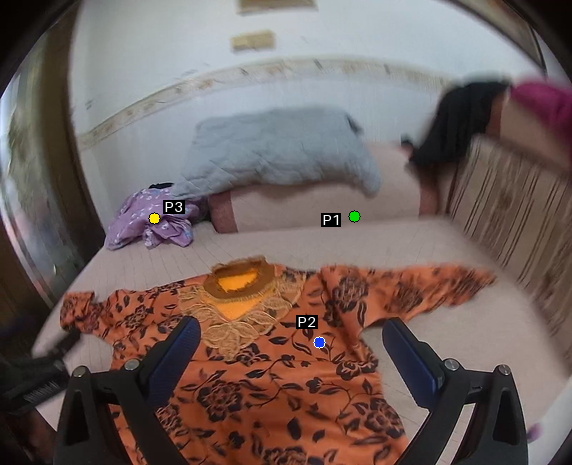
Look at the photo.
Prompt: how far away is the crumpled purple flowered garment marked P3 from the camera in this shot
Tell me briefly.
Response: 23.4 inches from the camera.

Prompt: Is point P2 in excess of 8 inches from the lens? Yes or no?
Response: Yes.

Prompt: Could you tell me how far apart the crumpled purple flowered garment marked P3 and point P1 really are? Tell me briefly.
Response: roughly 25.9 inches

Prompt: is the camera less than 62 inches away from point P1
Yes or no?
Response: Yes.

